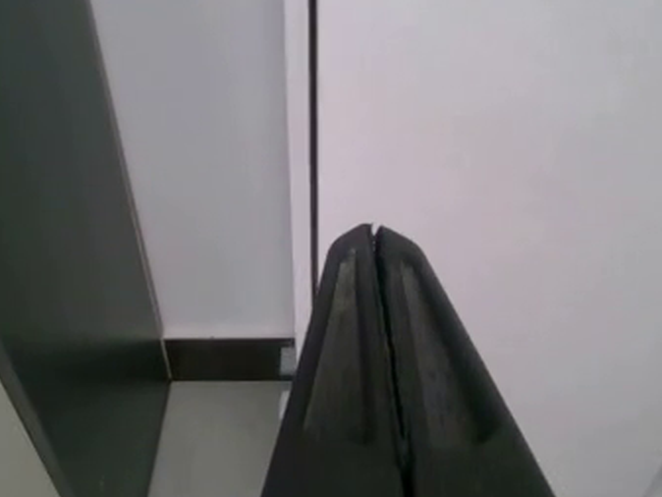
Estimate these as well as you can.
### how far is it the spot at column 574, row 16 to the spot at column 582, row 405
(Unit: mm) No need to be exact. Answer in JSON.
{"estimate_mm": 249}

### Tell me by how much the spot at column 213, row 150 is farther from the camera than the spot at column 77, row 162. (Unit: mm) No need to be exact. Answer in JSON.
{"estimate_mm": 106}

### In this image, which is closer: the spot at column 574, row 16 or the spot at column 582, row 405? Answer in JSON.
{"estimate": "spot at column 574, row 16"}

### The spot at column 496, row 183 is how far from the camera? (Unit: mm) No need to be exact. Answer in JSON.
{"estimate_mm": 302}

